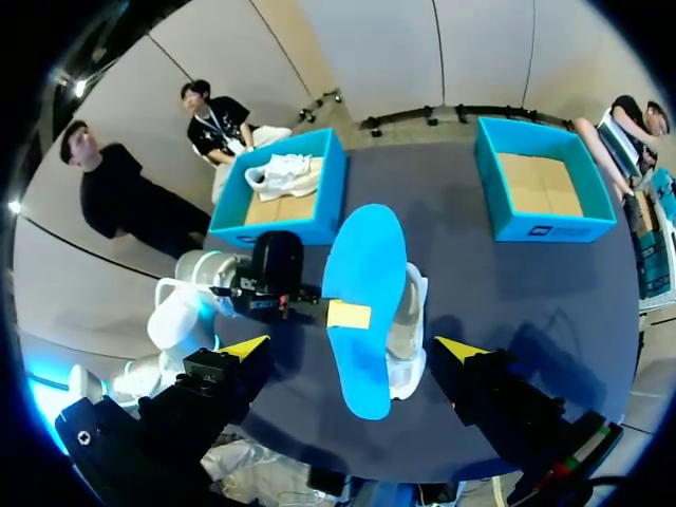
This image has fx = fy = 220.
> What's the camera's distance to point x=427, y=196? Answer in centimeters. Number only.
55.2
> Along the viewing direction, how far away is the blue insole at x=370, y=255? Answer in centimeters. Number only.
22.8
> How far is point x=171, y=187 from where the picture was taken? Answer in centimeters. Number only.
125.3
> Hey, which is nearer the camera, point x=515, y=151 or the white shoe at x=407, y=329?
white shoe at x=407, y=329
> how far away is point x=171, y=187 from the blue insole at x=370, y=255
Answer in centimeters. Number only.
185.8
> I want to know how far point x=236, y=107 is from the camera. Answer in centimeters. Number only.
118.2
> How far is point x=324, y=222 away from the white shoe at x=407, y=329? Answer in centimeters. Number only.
29.7
